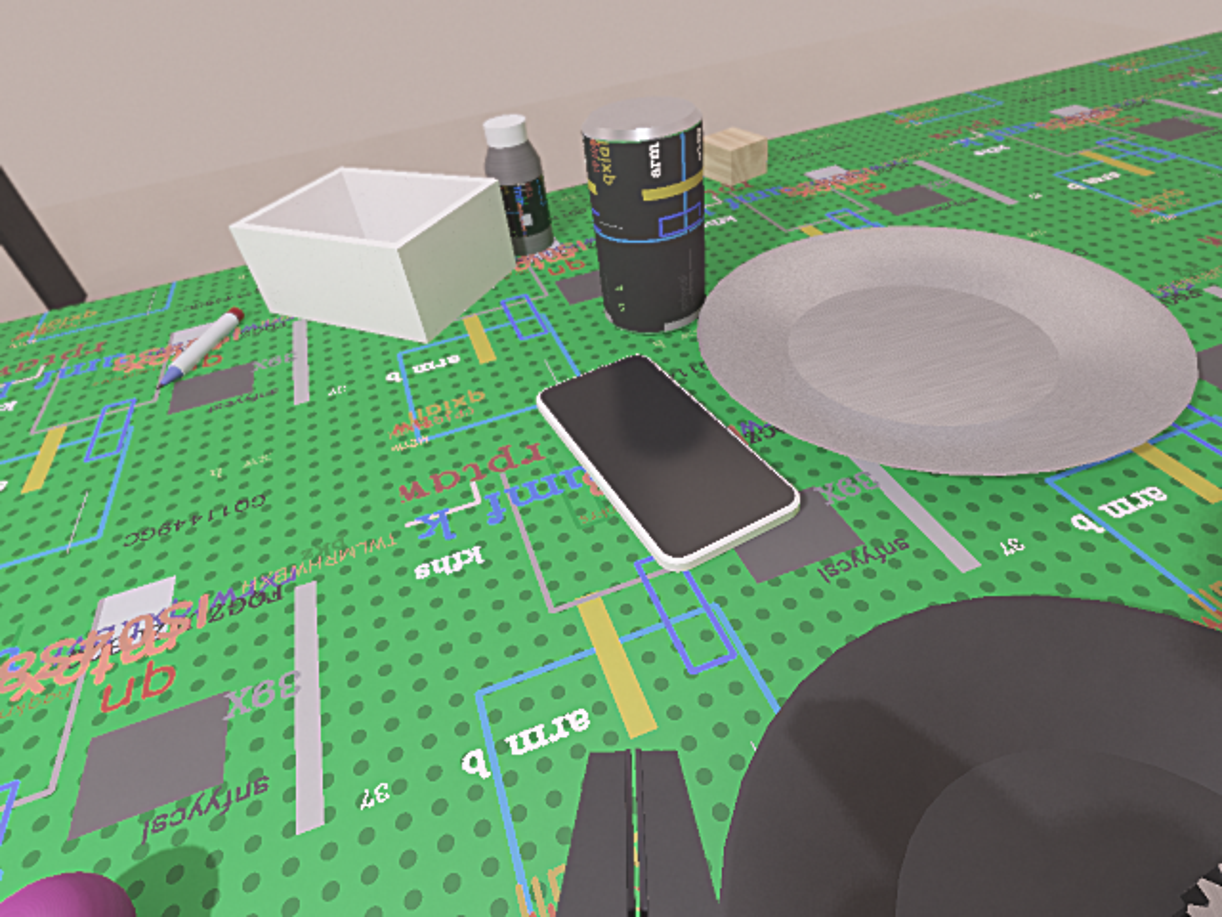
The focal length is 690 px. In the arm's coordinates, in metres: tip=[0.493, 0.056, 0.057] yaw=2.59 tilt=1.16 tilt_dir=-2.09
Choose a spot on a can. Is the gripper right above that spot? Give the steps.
Can: pixel (648, 211)
Spot straight below the gripper: (660, 909)
Error right in the image ~ 0.015 m
Error up in the image ~ 0.306 m
Image right, in the arm's axes = (cos(yaw), sin(yaw)) = (cos(2.59), sin(2.59)) = (-0.852, 0.524)
Image up, in the arm's axes = (-sin(yaw), cos(yaw)) = (-0.524, -0.852)
Move = error right * image right + error up * image up = 0.015 * (-0.852, 0.524) + 0.306 * (-0.524, -0.852) = (-0.173, -0.253) m
New position = tip + move = (0.493, 0.056) + (-0.173, -0.253) = (0.320, -0.197) m
Length of the move = sqrt((-0.173)**2 + (-0.253)**2) = 0.306 m
Lined up (within 0.02 m)? 0.306 >= 0.02, so no
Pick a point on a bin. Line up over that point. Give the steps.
Bin: pixel (380, 274)
Spot straight below the gripper: (660, 909)
Error right in the image ~ -0.154 m
Error up in the image ~ 0.336 m
Image right, in the arm's axes = (cos(yaw), sin(yaw)) = (cos(2.59), sin(2.59)) = (-0.852, 0.524)
Image up, in the arm's axes = (-sin(yaw), cos(yaw)) = (-0.524, -0.852)
Move = error right * image right + error up * image up = -0.154 * (-0.852, 0.524) + 0.336 * (-0.524, -0.852) = (-0.045, -0.367) m
New position = tip + move = (0.493, 0.056) + (-0.045, -0.367) = (0.448, -0.311) m
Length of the move = sqrt((-0.045)**2 + (-0.367)**2) = 0.370 m
Already lined up (within 0.02 m)? 0.370 >= 0.02, so no
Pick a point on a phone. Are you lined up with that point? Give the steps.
Phone: pixel (667, 463)
Spot straight below the gripper: (660, 909)
Error right in the image ~ 0.014 m
Error up in the image ~ 0.182 m
Image right, in the arm's axes = (cos(yaw), sin(yaw)) = (cos(2.59), sin(2.59)) = (-0.852, 0.524)
Image up, in the arm's axes = (-sin(yaw), cos(yaw)) = (-0.524, -0.852)
Move = error right * image right + error up * image up = 0.014 * (-0.852, 0.524) + 0.182 * (-0.524, -0.852) = (-0.107, -0.148) m
New position = tip + move = (0.493, 0.056) + (-0.107, -0.148) = (0.386, -0.092) m
Length of the move = sqrt((-0.107)**2 + (-0.148)**2) = 0.183 m
Lined up (within 0.02 m)? 0.183 >= 0.02, so no
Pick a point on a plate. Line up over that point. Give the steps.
Plate: pixel (948, 350)
Spot straight below the gripper: (660, 909)
Error right in the image ~ 0.173 m
Error up in the image ~ 0.261 m
Image right, in the arm's axes = (cos(yaw), sin(yaw)) = (cos(2.59), sin(2.59)) = (-0.852, 0.524)
Image up, in the arm's axes = (-sin(yaw), cos(yaw)) = (-0.524, -0.852)
Move = error right * image right + error up * image up = 0.173 * (-0.852, 0.524) + 0.261 * (-0.524, -0.852) = (-0.284, -0.132) m
New position = tip + move = (0.493, 0.056) + (-0.284, -0.132) = (0.209, -0.076) m
Length of the move = sqrt((-0.284)**2 + (-0.132)**2) = 0.313 m
Already lined up (within 0.02 m)? 0.313 >= 0.02, so no
